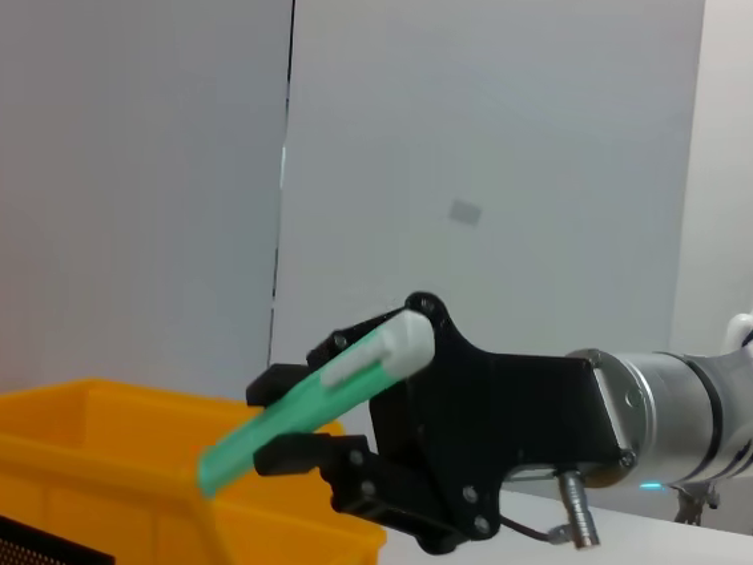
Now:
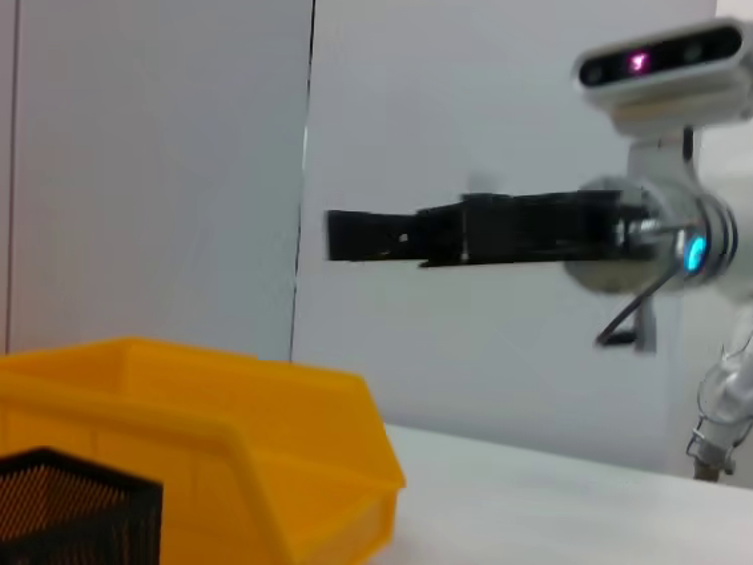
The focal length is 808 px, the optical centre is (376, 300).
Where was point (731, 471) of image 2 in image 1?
[715, 505]
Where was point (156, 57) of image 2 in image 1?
[123, 82]
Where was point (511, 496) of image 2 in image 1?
[496, 543]
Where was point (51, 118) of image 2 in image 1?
[8, 146]
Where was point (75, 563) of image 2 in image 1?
out of view
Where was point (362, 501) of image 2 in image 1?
[340, 561]
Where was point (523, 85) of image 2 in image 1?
[505, 114]
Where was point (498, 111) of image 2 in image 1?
[479, 140]
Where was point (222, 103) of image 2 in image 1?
[194, 130]
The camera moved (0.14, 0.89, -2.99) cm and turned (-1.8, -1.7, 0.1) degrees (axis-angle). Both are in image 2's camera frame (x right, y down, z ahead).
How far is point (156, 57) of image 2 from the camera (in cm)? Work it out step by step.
Match in image 1: (123, 82)
Lens distortion: small
Without the rotation = (123, 82) rotated by (1.8, 1.7, -0.1) degrees = (147, 57)
Shift in x = 147 - 156 = -9 px, too small to triangulate
Estimated depth ≈ 63.9 cm
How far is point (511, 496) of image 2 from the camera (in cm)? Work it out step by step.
Match in image 1: (496, 543)
Lens distortion: small
Without the rotation = (496, 543) rotated by (1.8, 1.7, -0.1) degrees = (520, 516)
Shift in y = 516 - 496 = 20 px
Pixels from centre = 516 - 300 = 216 px
Depth = (focal length * move down - pixels from centre * move ahead) / shift = (808 * 0.89 - 216 * (-2.99)) / 20 = (719.12 - (-645.84)) / 20 = 1364.96 / 20 = 68.2 cm
